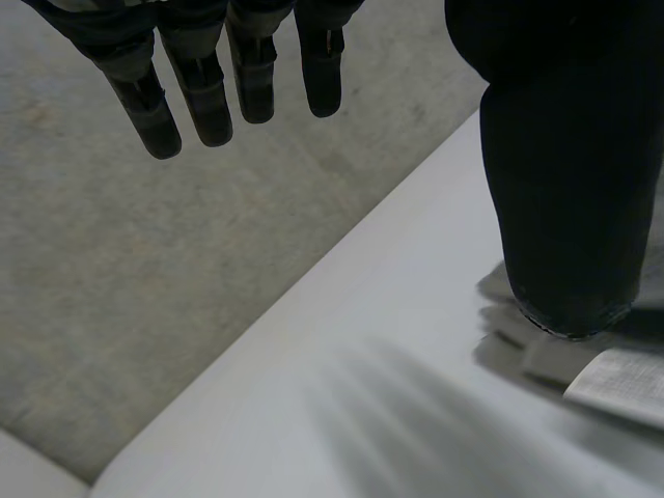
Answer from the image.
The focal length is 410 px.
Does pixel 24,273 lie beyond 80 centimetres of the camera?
no
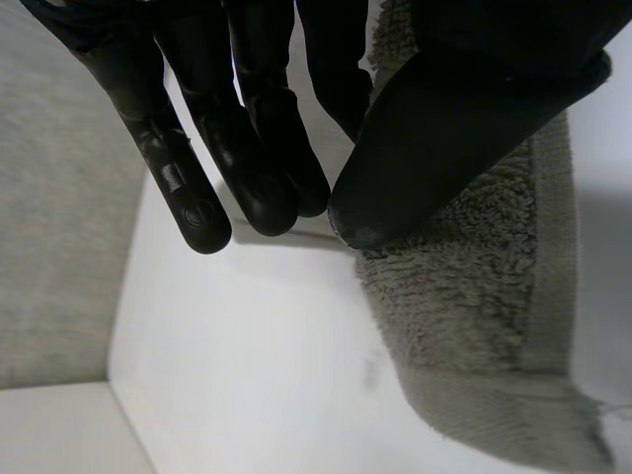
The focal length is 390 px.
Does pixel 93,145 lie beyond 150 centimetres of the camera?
no
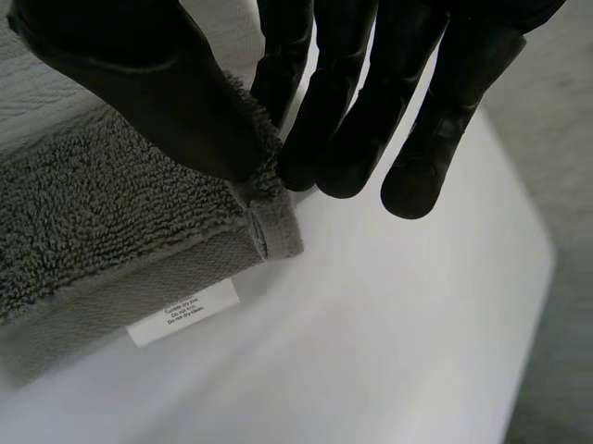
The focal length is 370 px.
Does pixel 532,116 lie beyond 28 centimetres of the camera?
yes
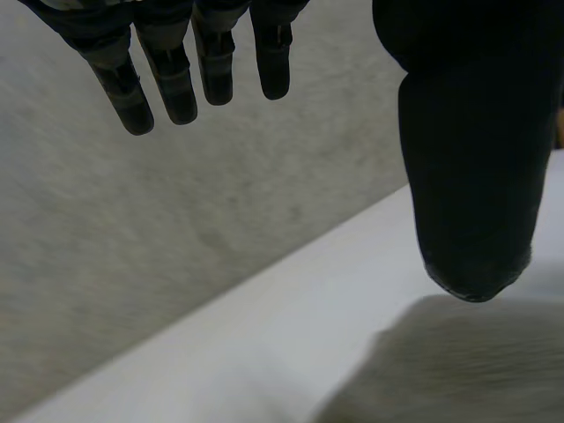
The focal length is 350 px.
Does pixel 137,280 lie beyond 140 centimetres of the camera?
no
